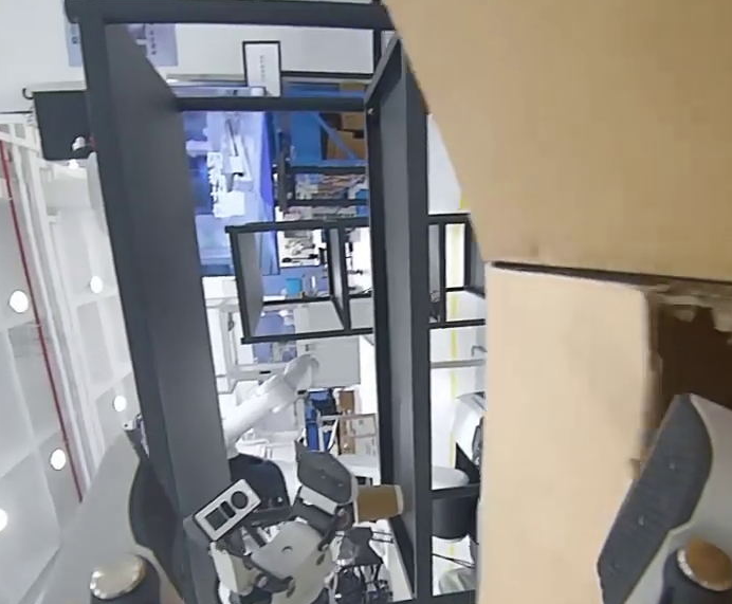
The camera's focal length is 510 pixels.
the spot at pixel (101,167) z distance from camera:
59 centimeters.
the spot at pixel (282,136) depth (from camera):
299 centimeters.
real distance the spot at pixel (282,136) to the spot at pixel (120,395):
390 centimeters.
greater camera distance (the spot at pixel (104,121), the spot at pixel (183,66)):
The spot at pixel (183,66).
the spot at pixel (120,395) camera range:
560 centimeters.
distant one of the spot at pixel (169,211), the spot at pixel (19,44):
The spot at pixel (19,44).
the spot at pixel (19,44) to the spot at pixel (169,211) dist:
324 centimeters.
